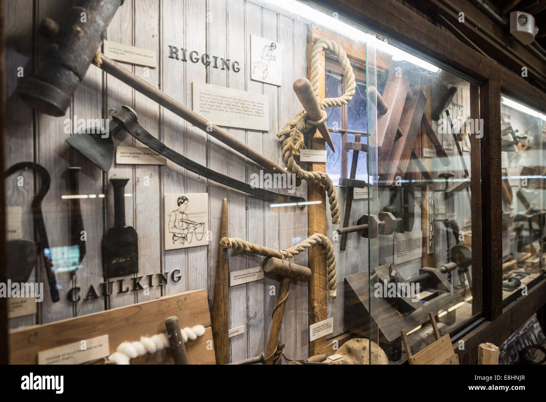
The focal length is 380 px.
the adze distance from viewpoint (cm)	99
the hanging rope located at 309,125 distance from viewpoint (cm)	131
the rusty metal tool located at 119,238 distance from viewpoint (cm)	97
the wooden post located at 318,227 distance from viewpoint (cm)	136
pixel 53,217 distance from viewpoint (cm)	88
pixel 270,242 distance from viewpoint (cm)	126
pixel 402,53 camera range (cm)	148
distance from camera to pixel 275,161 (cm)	127
